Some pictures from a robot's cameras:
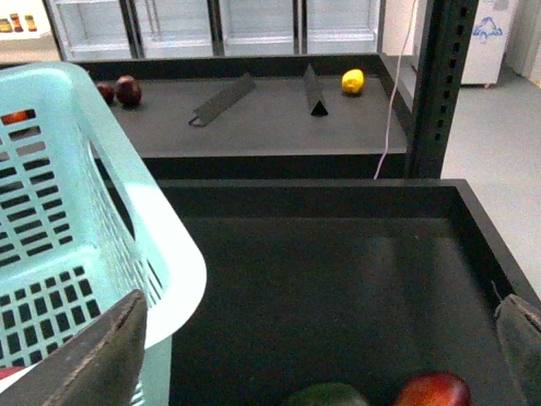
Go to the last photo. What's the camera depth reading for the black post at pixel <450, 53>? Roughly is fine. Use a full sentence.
The picture puts the black post at pixel <450, 53> at a depth of 26 inches.
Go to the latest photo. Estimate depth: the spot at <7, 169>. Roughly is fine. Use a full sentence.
The camera sees the spot at <7, 169> at a depth of 15 inches.
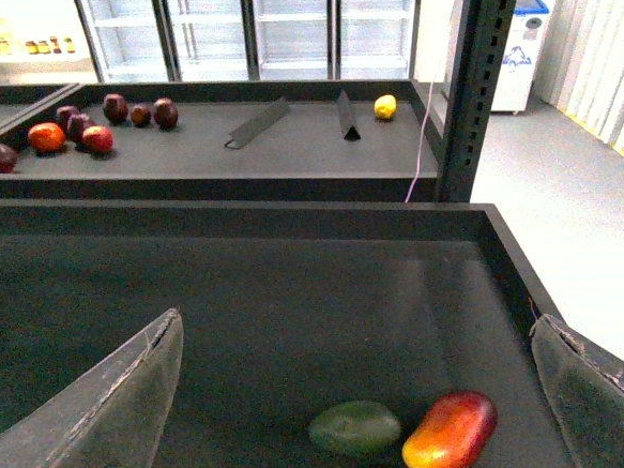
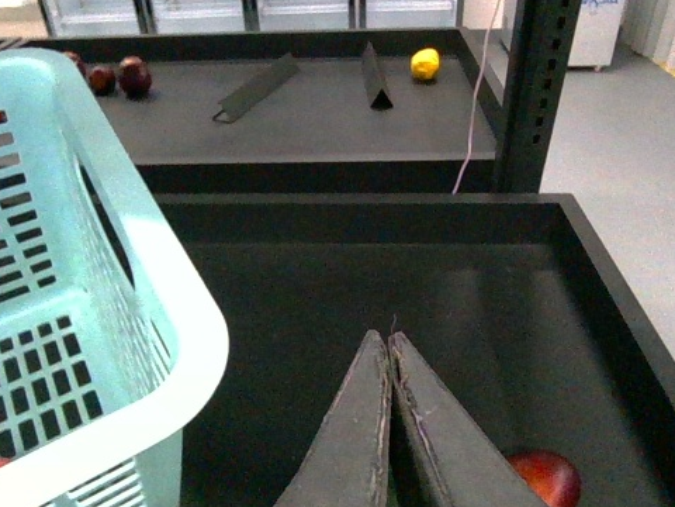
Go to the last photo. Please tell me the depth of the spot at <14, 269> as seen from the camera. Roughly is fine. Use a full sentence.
Seen from the camera, the spot at <14, 269> lies at a depth of 16 inches.
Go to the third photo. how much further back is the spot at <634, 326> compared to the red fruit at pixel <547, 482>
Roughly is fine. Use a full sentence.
The distance from the camera to the spot at <634, 326> exceeds that to the red fruit at pixel <547, 482> by 5 inches.
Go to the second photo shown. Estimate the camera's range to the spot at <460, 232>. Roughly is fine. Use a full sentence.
The spot at <460, 232> lies at roughly 31 inches from the camera.
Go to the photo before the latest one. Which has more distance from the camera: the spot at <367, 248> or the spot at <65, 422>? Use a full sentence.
Depth comparison of the spot at <65, 422> and the spot at <367, 248>: the farther is the spot at <367, 248>.
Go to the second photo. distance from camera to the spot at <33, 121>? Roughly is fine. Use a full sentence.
The spot at <33, 121> sits 49 inches from the camera.
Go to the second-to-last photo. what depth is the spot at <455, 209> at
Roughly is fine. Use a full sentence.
The distance from the camera to the spot at <455, 209> is 31 inches.
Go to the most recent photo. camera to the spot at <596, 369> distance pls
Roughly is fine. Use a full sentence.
The range from the camera to the spot at <596, 369> is 24 inches.
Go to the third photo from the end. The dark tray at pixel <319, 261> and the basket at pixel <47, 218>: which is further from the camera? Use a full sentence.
Of the dark tray at pixel <319, 261> and the basket at pixel <47, 218>, the more remote from the camera is the dark tray.
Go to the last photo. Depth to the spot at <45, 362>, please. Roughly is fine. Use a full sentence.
As far as I can tell, the spot at <45, 362> is 16 inches from the camera.
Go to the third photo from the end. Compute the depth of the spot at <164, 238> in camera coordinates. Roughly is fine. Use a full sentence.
The z-distance from the camera to the spot at <164, 238> is 9 inches.
